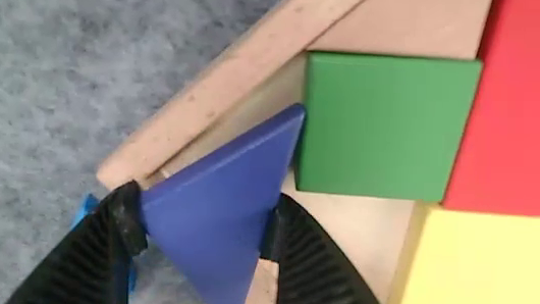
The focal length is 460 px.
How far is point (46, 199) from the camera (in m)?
0.14
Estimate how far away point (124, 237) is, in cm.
10.7
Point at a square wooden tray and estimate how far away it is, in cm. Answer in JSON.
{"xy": [295, 33], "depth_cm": 10.1}
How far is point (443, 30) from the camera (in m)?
0.10
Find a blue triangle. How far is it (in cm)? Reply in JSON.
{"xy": [211, 216], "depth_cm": 11.5}
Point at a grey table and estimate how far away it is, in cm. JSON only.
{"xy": [10, 21], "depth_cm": 11.3}
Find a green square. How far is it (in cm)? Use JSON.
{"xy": [382, 123], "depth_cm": 10.9}
